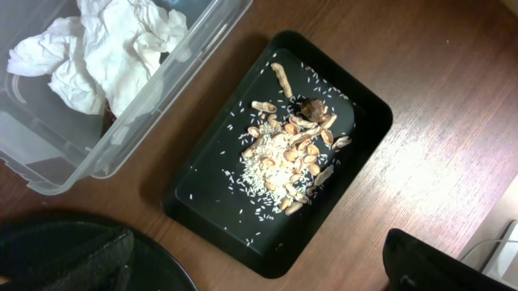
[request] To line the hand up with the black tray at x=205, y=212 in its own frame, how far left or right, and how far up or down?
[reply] left 70 millimetres, down 162 millimetres
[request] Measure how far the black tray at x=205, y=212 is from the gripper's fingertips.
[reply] 278 millimetres
